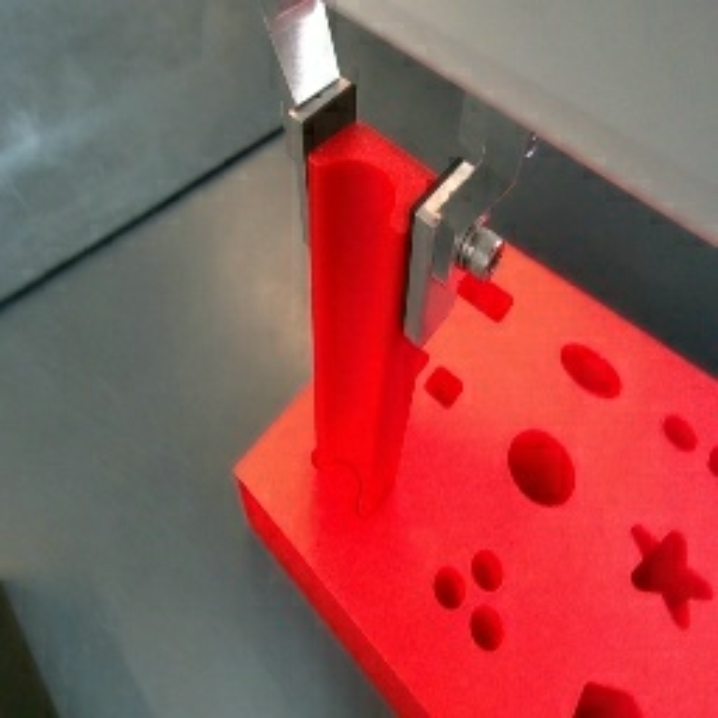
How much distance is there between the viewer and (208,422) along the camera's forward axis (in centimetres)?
29.7

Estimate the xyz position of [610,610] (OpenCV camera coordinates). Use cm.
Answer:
(11.6, 8.5, 19.4)

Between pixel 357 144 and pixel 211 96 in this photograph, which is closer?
pixel 357 144

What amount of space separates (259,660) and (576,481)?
179 mm

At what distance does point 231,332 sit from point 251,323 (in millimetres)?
16

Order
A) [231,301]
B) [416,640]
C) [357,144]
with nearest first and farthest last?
[357,144]
[416,640]
[231,301]

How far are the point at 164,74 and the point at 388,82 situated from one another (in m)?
0.266

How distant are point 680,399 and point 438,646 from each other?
0.600 feet

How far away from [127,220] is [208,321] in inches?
5.01

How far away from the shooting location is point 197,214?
0.409 metres

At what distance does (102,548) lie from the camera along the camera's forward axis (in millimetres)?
253

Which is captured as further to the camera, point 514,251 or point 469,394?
point 514,251

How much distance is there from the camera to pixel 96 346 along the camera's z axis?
32.8 cm

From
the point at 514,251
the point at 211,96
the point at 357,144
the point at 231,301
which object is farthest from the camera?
the point at 211,96

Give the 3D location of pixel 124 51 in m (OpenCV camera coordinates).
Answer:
(-0.211, -0.215, 0.403)

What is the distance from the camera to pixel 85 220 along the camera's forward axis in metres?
0.377

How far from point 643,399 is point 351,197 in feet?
0.709

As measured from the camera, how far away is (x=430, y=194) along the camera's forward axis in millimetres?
114

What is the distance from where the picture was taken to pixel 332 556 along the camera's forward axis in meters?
0.204

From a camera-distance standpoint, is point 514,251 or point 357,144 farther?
point 514,251

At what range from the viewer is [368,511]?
21.1 centimetres

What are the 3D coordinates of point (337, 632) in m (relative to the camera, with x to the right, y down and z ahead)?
(-0.007, 0.105, 0.223)

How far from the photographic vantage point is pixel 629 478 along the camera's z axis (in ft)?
0.744
